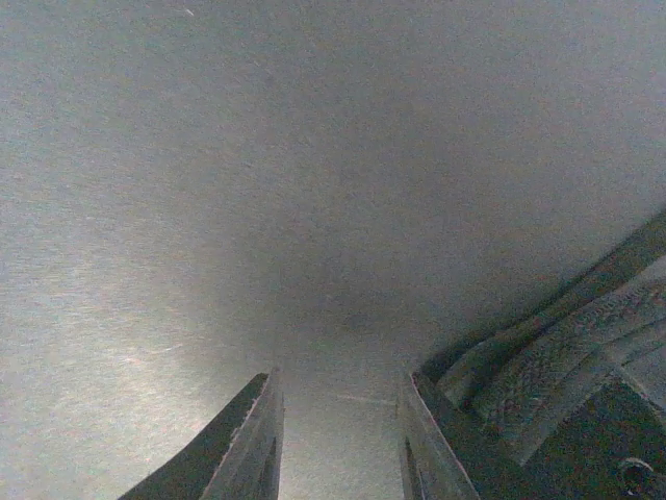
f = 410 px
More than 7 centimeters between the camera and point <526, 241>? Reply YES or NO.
YES

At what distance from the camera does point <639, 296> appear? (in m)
~0.127 meters

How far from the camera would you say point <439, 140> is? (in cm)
~13.8 centimeters

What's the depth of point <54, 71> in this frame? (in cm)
~12.0 centimeters

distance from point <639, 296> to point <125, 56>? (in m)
~0.176 meters

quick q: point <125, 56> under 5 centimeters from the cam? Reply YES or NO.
NO

